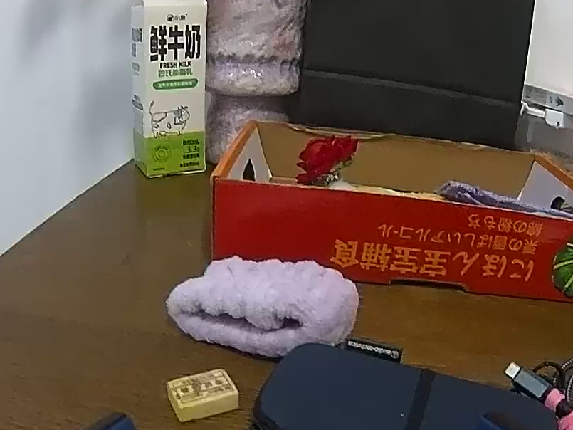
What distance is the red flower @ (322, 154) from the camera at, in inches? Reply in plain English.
Estimated at 16.5in.

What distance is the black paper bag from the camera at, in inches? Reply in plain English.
Estimated at 20.6in.

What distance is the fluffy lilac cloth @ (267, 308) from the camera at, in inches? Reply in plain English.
Estimated at 10.9in.

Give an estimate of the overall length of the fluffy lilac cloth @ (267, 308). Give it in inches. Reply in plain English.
It's 4.3in long.

